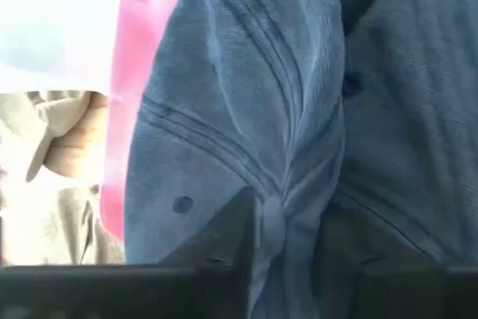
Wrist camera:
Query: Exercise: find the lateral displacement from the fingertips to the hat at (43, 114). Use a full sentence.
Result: The lateral move that lines the hand up with the hat at (43, 114) is 242 mm left.
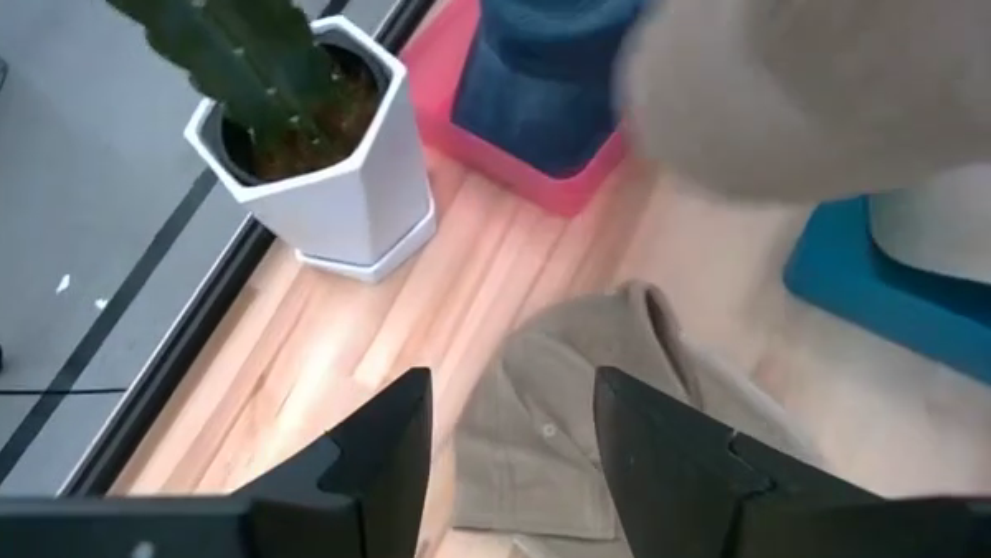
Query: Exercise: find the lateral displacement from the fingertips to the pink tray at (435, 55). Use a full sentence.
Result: The lateral move that lines the hand up with the pink tray at (435, 55) is 39 mm left.
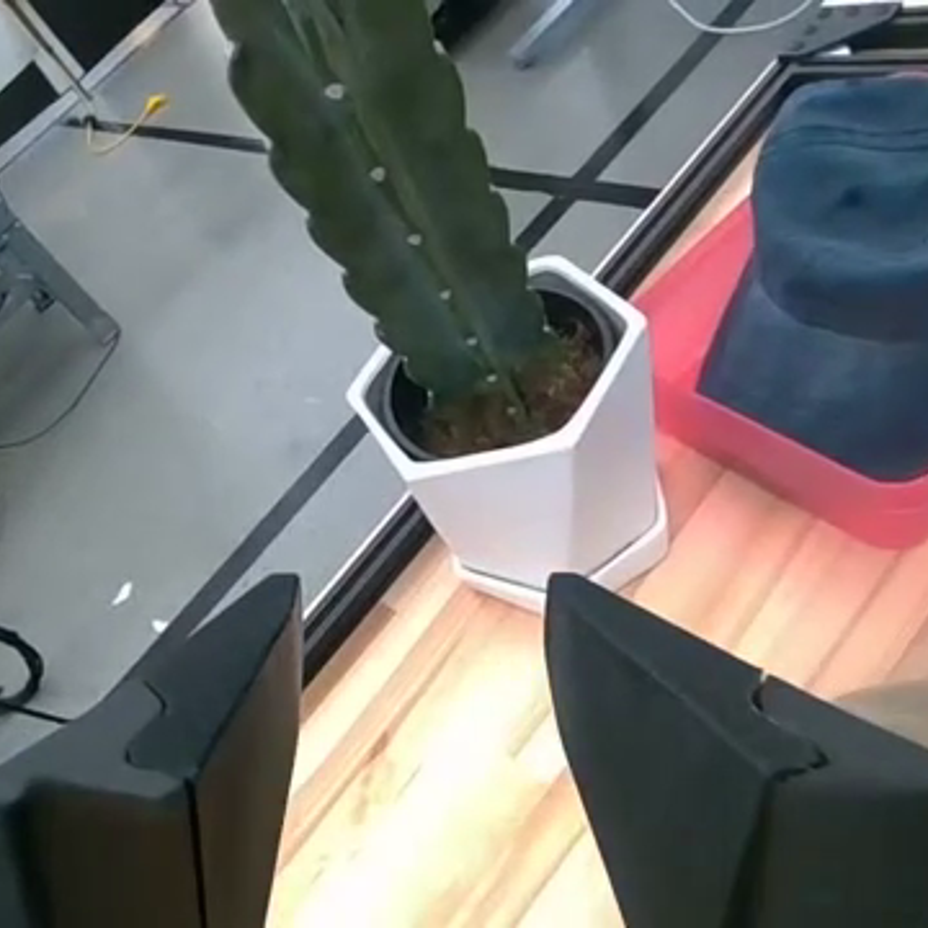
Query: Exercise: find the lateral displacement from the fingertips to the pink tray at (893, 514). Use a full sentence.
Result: The lateral move that lines the hand up with the pink tray at (893, 514) is 231 mm right.
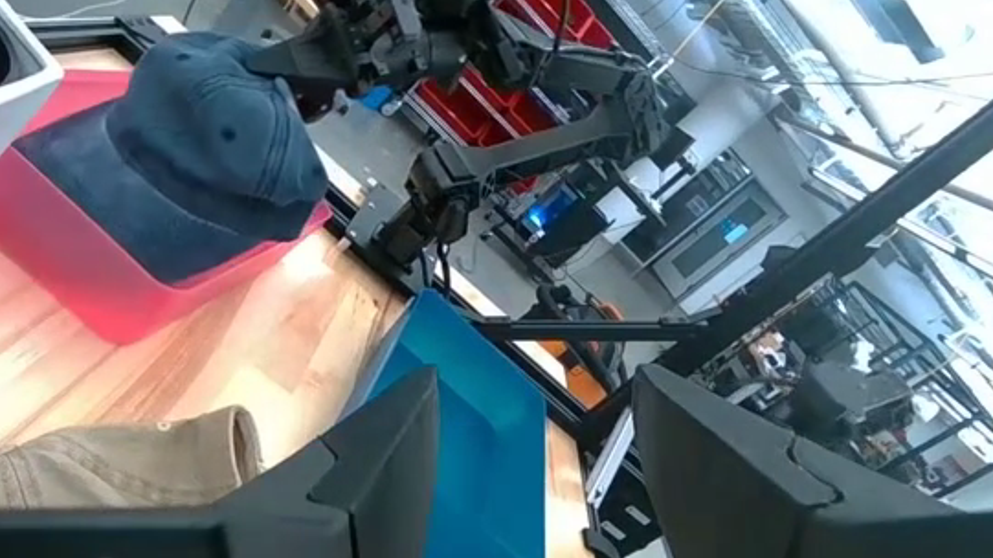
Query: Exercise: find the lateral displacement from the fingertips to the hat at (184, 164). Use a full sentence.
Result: The lateral move that lines the hand up with the hat at (184, 164) is 218 mm left.
